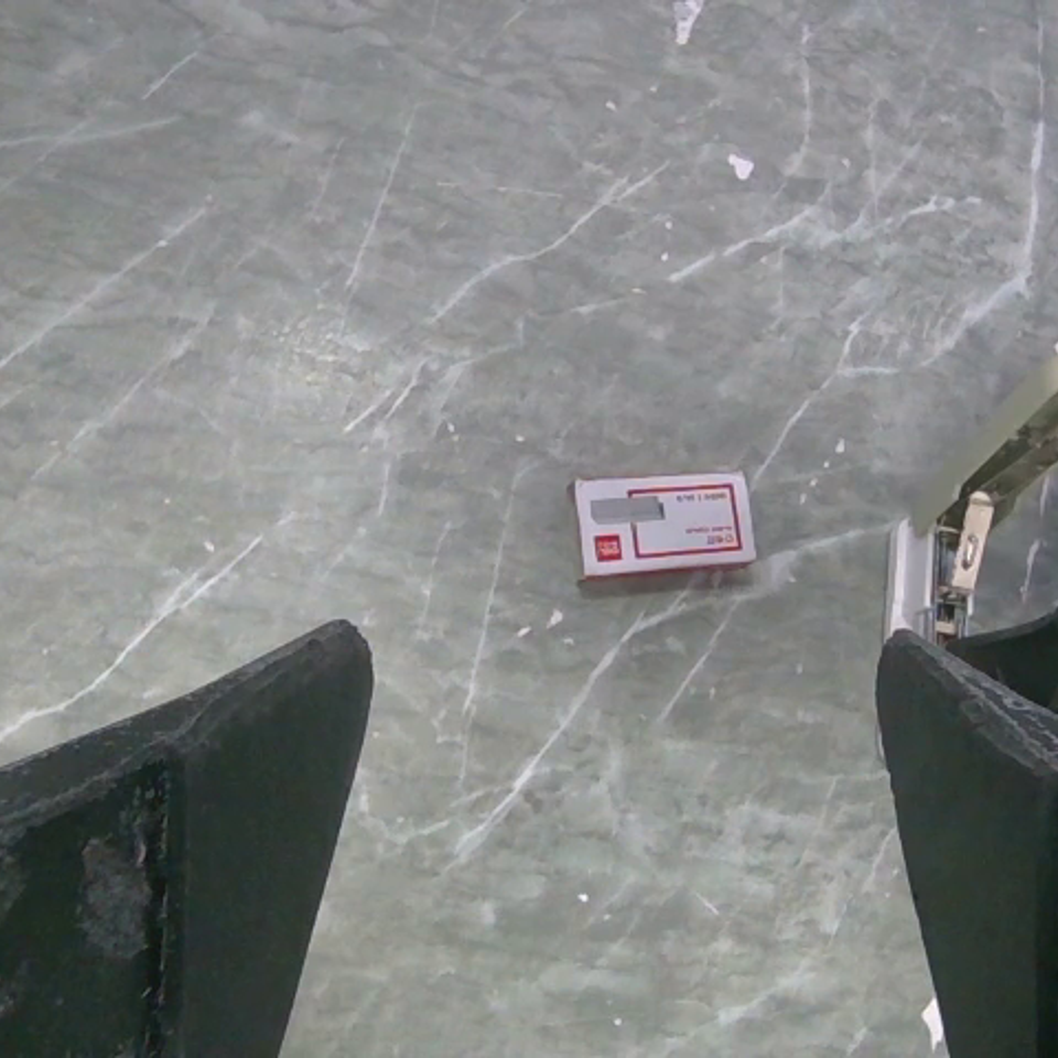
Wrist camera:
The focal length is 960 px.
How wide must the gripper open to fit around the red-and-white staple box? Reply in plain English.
The span of the red-and-white staple box from edge to edge is 3.6 cm.

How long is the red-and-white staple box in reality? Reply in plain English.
Tip to tip, the red-and-white staple box measures about 6.8 cm.

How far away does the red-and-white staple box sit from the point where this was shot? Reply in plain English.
The estimated depth of the red-and-white staple box from the camera is 36.6 cm.

